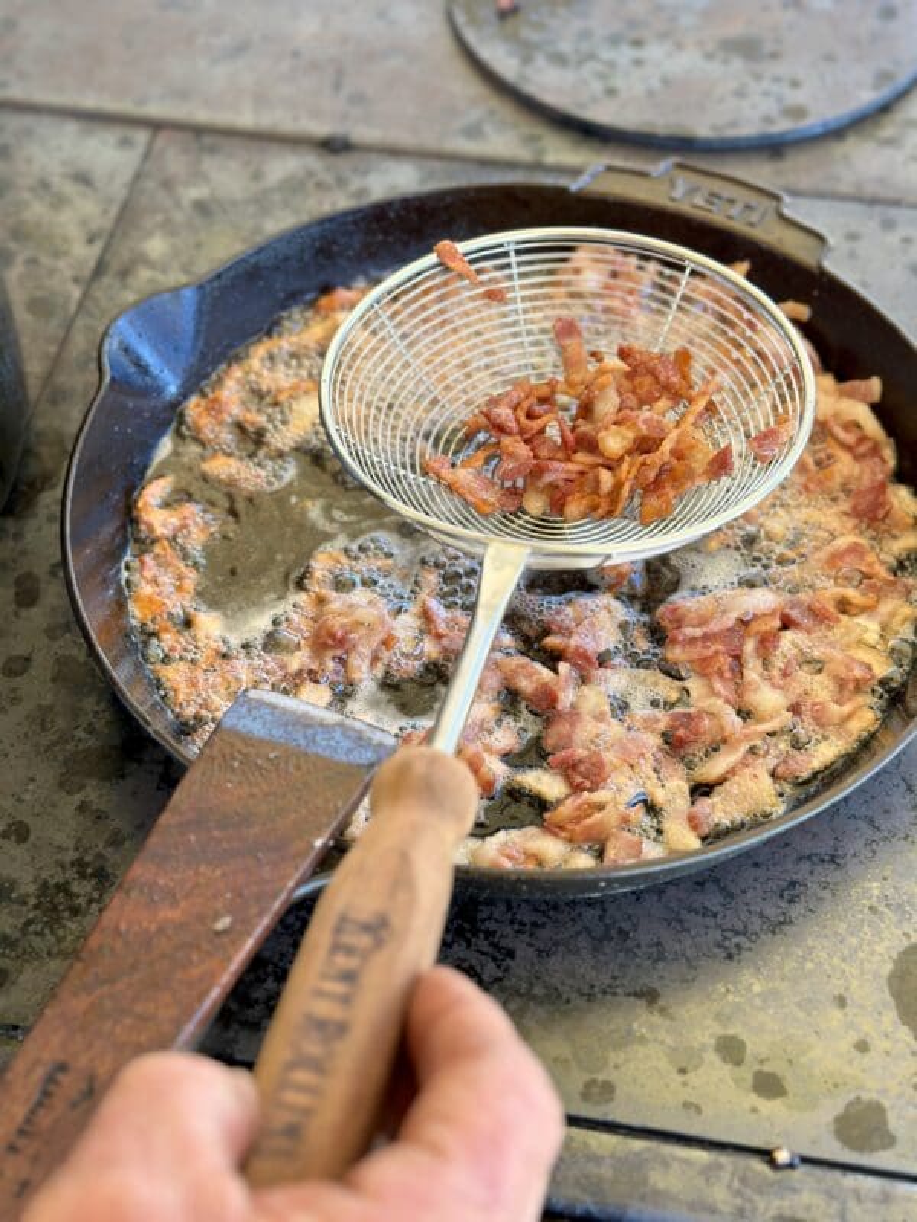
Question: hey which is further back, the metal handle shaft or the metal wire rim at 494,347
Use a full sentence.
Answer: Seen from the camera, of the metal handle shaft and the metal wire rim at 494,347 the further one is the metal wire rim.

Question: Can you tell me which is farther away, the bacon piece at 526,851 or the wooden handle at 359,973? Use a full sentence.
Answer: In terms of distance to the camera, between the bacon piece at 526,851 and the wooden handle at 359,973 the larger belongs to the bacon piece.

Question: Which one is more distant from the lens: the spot at pixel 333,153 or the spot at pixel 48,443? Use a full sentence.
Answer: Out of the spot at pixel 333,153 and the spot at pixel 48,443, the one further from the camera is the spot at pixel 333,153.

Question: If I drew a straight line from the metal handle shaft at 479,639 to the wooden handle at 359,973, how long would it be? Answer in cm. No need to be exact. Use a full sentence.
Answer: Taking depth into account, the metal handle shaft at 479,639 and the wooden handle at 359,973 are 10 centimeters apart.

Question: Along the viewing direction, how far away is the spot at pixel 90,859? Answer in cm. No need to be exact. Use a full sentence.
Answer: Relative to the camera, the spot at pixel 90,859 sits at a depth of 45 centimeters.

Question: how far between the metal wire rim at 494,347 and the spot at pixel 90,859
Answer in cm. No need to be exact. Use a full sentence.
Answer: Taking depth into account, the metal wire rim at 494,347 and the spot at pixel 90,859 are 19 centimeters apart.

Question: Report the depth value at the spot at pixel 818,81. Answer in cm. No need to be exact. Use a full sentence.
Answer: From where the picture was taken, the spot at pixel 818,81 is about 63 centimeters away.

Question: How far is the spot at pixel 818,81 to the bacon piece at 526,851? Answer in cm. No need to be exact. Use a full sentence.
Answer: A string stretched from the spot at pixel 818,81 to the bacon piece at 526,851 would measure 33 centimeters.

